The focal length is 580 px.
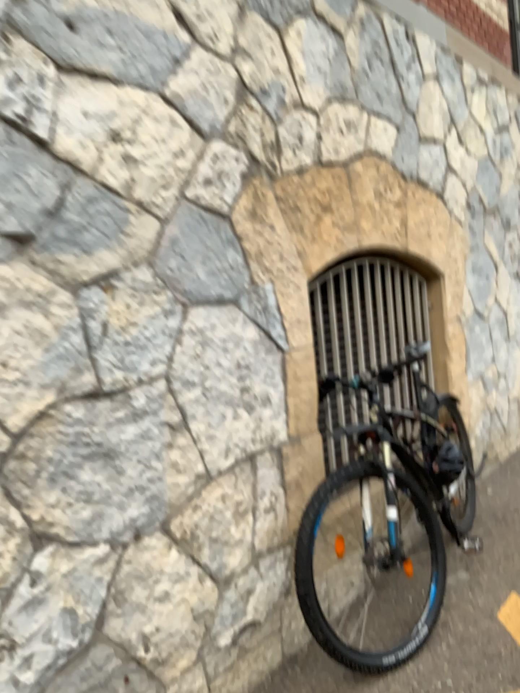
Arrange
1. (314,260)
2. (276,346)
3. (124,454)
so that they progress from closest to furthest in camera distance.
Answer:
1. (124,454)
2. (276,346)
3. (314,260)

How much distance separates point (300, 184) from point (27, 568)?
1.65m

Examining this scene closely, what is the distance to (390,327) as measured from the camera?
307 centimetres

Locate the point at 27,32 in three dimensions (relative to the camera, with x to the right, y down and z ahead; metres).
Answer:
(-0.58, -0.77, 1.47)

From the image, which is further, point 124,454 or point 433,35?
point 433,35

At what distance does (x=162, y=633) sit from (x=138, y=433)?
61 centimetres

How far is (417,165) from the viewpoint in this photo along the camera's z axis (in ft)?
10.3

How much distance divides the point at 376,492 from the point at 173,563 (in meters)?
0.96

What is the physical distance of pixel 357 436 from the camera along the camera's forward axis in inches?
97.3

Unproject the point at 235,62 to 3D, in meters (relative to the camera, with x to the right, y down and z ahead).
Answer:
(-0.08, -0.97, 2.04)

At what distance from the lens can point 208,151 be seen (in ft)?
6.34

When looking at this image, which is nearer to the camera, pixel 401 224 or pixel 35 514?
pixel 35 514

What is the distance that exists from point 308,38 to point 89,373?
1701 mm

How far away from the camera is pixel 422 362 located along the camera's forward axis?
3115 millimetres

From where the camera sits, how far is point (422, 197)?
3195 mm

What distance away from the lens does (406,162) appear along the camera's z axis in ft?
10.0

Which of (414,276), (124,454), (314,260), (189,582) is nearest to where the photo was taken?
(124,454)

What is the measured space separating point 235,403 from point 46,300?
0.77 meters

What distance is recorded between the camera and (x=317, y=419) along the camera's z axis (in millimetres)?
2281

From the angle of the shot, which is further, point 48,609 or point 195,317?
point 195,317

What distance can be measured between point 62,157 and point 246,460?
1.14 meters

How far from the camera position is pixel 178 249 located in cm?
183

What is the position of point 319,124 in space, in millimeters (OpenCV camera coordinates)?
(255, -901, 2443)
